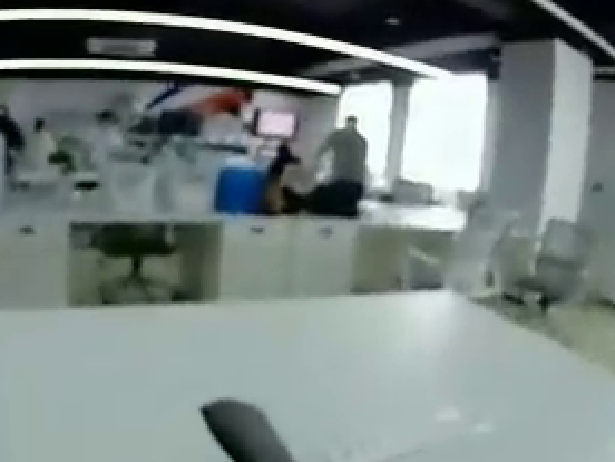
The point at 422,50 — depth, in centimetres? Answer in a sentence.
The point at 422,50 appears at a camera distance of 538.0 cm.

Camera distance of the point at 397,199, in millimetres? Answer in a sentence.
The camera sees the point at 397,199 at a depth of 4897 mm.

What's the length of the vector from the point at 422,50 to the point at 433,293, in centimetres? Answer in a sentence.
The distance of the point at 422,50 from the point at 433,293 is about 481.8 cm.

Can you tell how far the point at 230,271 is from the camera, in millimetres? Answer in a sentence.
Relative to the camera, the point at 230,271 sits at a depth of 2411 mm.

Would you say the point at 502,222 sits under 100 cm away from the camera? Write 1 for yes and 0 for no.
0

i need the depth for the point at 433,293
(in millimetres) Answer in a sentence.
Relative to the camera, the point at 433,293 sits at a depth of 1332 mm.

